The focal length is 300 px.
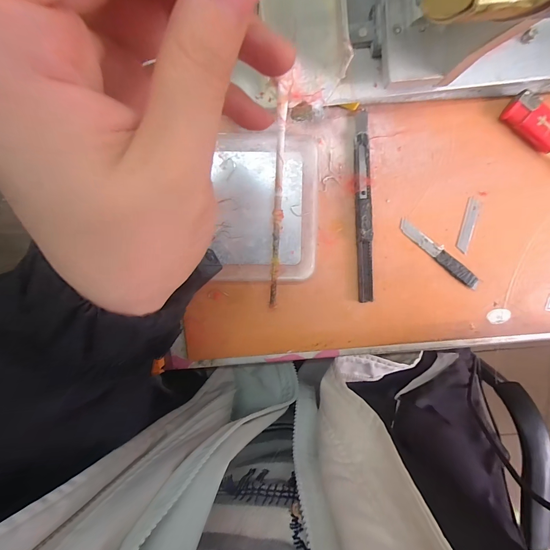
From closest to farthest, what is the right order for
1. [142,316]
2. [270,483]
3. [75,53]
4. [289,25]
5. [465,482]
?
[75,53] < [142,316] < [289,25] < [270,483] < [465,482]

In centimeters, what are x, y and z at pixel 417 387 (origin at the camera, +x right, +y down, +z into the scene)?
(15.5, 12.2, 32.2)

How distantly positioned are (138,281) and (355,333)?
0.188m

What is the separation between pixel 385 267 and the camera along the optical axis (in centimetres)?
23.7

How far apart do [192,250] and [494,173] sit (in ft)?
0.800

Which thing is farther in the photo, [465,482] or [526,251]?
[465,482]

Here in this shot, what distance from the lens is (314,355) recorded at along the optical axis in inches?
9.74

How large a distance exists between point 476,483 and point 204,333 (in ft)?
1.003

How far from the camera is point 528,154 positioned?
0.226 meters

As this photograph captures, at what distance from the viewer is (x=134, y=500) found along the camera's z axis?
167mm

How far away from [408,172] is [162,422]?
0.284 metres

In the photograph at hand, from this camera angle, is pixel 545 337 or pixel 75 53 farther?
pixel 545 337

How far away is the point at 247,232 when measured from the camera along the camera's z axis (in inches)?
9.00

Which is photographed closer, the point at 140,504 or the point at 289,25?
the point at 140,504

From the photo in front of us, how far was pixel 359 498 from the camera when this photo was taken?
0.582 feet

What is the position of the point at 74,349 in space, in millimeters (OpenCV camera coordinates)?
(-78, 29, 116)

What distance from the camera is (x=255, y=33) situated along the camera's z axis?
9.5cm

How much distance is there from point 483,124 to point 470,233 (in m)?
0.082

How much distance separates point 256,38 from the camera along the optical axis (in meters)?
0.096

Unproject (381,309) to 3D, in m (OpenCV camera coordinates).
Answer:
(0.087, 0.028, 0.242)

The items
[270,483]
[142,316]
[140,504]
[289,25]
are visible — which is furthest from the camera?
[270,483]

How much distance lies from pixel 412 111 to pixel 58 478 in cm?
32.8

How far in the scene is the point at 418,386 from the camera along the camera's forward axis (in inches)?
12.69
